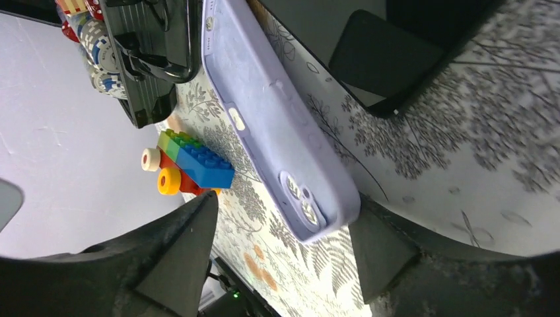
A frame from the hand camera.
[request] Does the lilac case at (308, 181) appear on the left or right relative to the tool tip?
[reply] right
